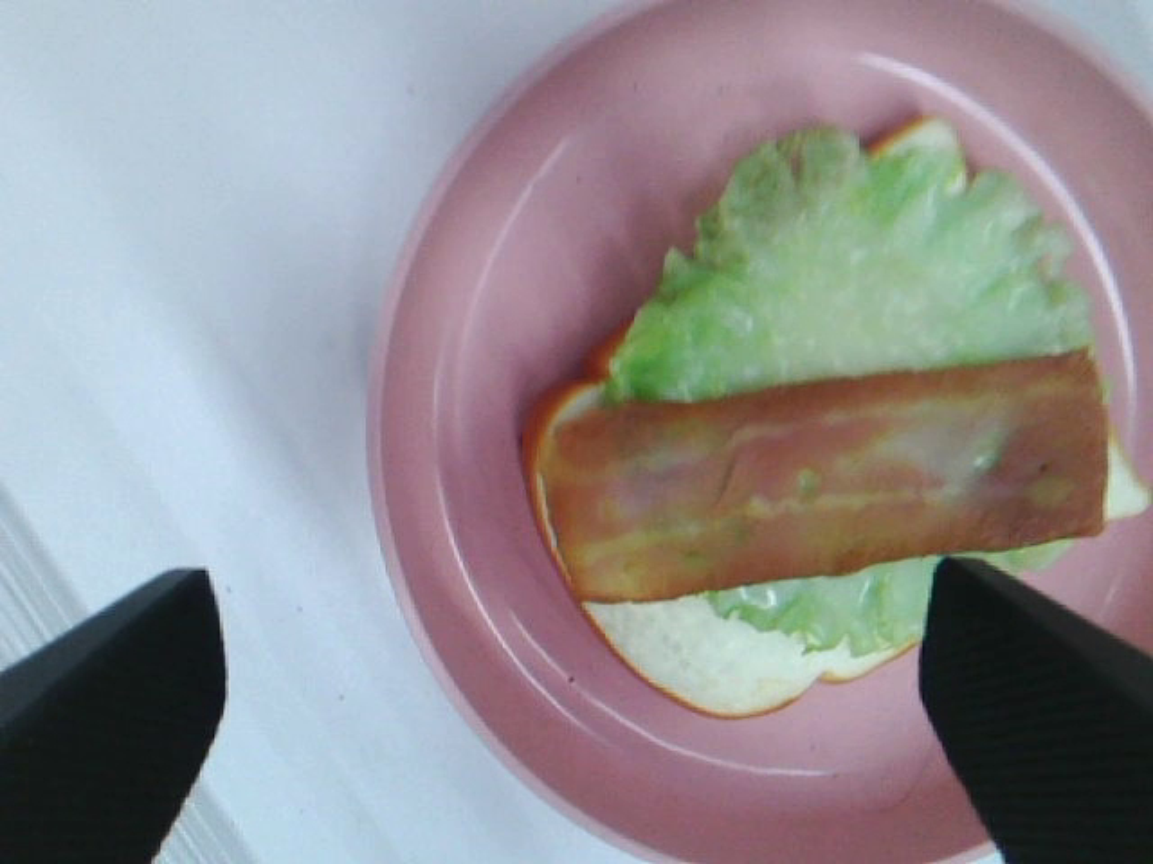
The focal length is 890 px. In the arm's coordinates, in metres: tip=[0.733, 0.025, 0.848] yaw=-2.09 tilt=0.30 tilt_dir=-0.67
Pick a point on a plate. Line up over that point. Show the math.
Plate: at (546, 229)
Where the gripper would land: (547, 505)
Gap right in the image ≈ 0.000 m
Gap up in the image ≈ 0.065 m
Image right, in the arm's axes = (cos(yaw), sin(yaw)) = (cos(-2.09), sin(-2.09)) = (-0.496, -0.868)
Image up, in the arm's axes = (-sin(yaw), cos(yaw)) = (0.868, -0.496)
Move = gap right · image right + gap up · image up = 0.000 · (-0.496, -0.868) + 0.065 · (0.868, -0.496) = (0.056, -0.032) m
Goal = tip + move = (0.733, 0.025) + (0.056, -0.032) = (0.789, -0.007) m
Distance to move = √(0.056² + (-0.032)²) = 0.064 m
Lined up before moving (within 0.02 m)? 0.064 ≥ 0.02, so no
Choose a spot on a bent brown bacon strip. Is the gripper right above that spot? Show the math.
Bent brown bacon strip: at (822, 477)
Where the gripper would land: (547, 505)
Gap right in the image ≈ 0.060 m
Gap up in the image ≈ 0.009 m
Image right, in the arm's axes = (cos(yaw), sin(yaw)) = (cos(-2.09), sin(-2.09)) = (-0.496, -0.868)
Image up, in the arm's axes = (-sin(yaw), cos(yaw)) = (0.868, -0.496)
Move = gap right · image right + gap up · image up = 0.060 · (-0.496, -0.868) + 0.009 · (0.868, -0.496) = (-0.022, -0.057) m
Goal = tip + move = (0.733, 0.025) + (-0.022, -0.057) = (0.711, -0.032) m
Distance to move = √((-0.022)² + (-0.057)²) = 0.061 m
Lined up (within 0.02 m)? 0.061 ≥ 0.02, so no
